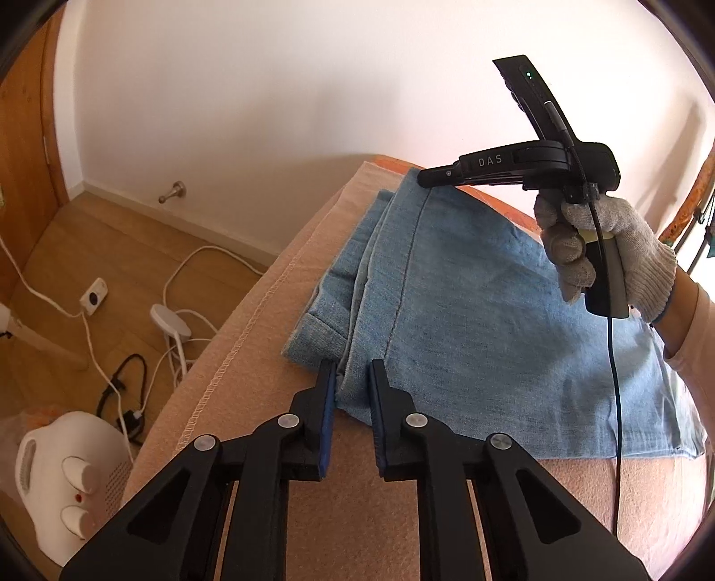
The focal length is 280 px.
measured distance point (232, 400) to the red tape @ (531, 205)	Can't see any red tape.
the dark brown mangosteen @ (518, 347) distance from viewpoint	Not in view.
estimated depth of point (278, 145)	17.3 inches.
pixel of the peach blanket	(250, 358)
